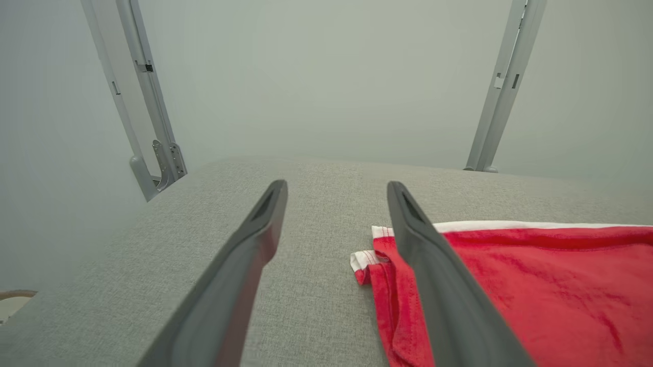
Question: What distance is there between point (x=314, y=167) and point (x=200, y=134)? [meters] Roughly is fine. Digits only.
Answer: 0.60

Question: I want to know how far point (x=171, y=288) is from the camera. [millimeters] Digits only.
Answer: 232

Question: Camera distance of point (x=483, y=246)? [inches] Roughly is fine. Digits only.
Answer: 10

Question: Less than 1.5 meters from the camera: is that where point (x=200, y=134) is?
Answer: yep

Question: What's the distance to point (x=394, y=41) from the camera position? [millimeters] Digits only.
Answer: 610

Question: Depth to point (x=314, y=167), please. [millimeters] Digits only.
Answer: 439

